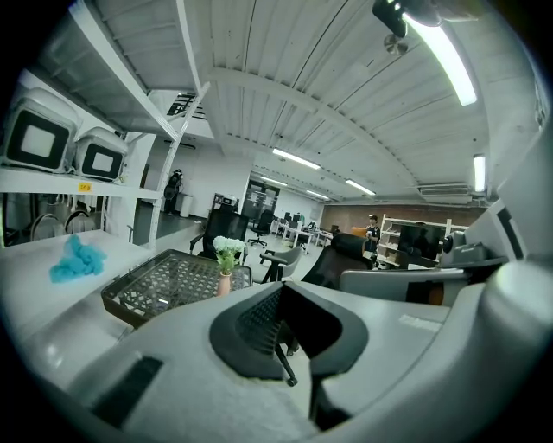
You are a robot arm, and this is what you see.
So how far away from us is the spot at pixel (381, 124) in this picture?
60.4 in.
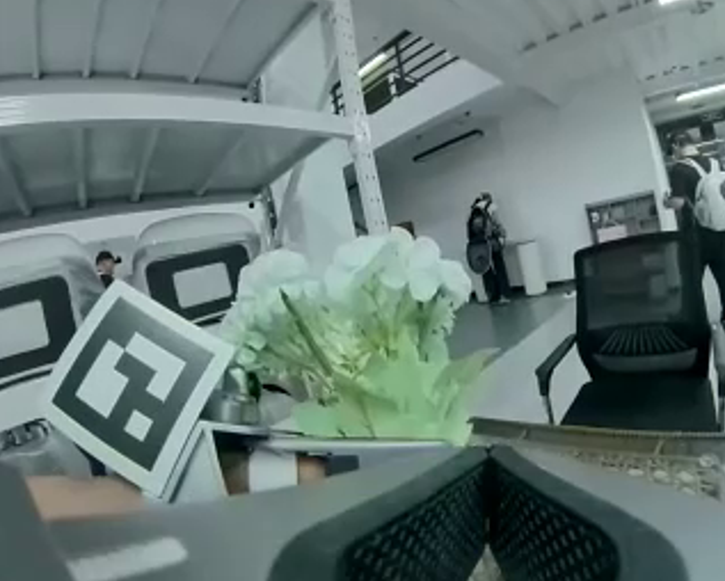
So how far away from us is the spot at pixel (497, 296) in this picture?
171.5 in.
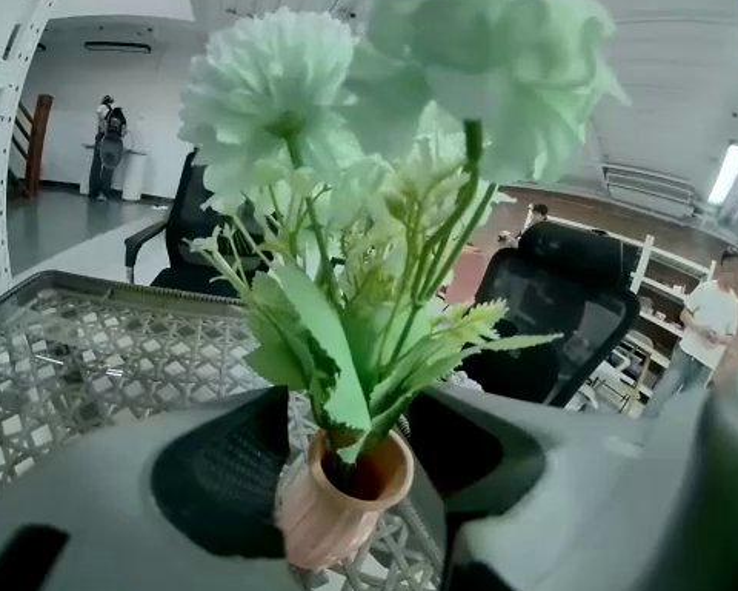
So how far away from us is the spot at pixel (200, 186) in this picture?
31.0 in.
